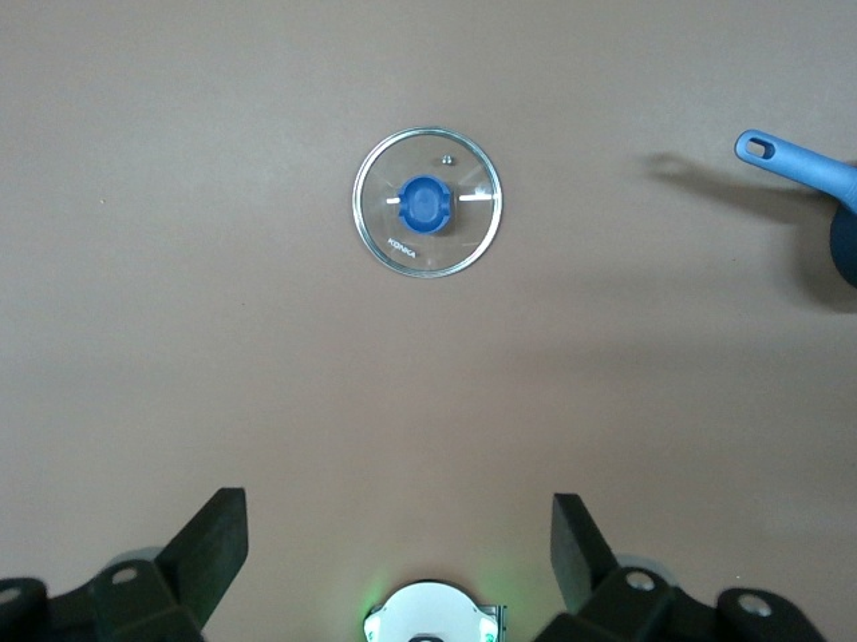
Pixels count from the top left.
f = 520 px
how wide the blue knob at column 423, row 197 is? 54 millimeters, roughly.
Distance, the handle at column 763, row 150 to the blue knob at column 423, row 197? Roughly 354 millimeters in a straight line.
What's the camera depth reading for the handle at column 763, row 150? Close to 530 millimeters.
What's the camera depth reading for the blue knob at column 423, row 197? Somewhere near 551 millimeters.
